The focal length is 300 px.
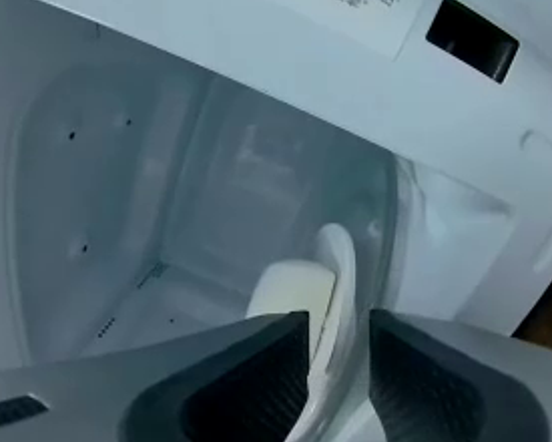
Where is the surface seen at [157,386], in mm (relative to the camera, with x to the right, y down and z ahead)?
(-28, 38, 67)

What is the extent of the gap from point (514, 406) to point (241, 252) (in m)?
0.30

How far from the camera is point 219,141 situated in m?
0.28

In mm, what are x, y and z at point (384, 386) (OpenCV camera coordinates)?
(36, 60, 99)

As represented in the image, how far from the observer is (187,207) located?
1.058 feet

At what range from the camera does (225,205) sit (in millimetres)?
313

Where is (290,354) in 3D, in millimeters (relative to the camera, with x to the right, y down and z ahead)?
(4, 44, 100)

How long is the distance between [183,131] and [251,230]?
0.390 feet

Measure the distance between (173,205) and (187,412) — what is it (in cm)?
28.4

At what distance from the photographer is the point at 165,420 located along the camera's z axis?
0.185ft

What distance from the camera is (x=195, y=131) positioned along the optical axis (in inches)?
11.21

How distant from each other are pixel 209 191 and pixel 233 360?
24.6cm

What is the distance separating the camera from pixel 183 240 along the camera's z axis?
0.34m

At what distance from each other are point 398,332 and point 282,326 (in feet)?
0.12

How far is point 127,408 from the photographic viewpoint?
59 mm

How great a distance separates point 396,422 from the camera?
0.09 metres

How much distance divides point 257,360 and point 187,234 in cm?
27.0

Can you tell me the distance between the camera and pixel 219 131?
0.920 ft
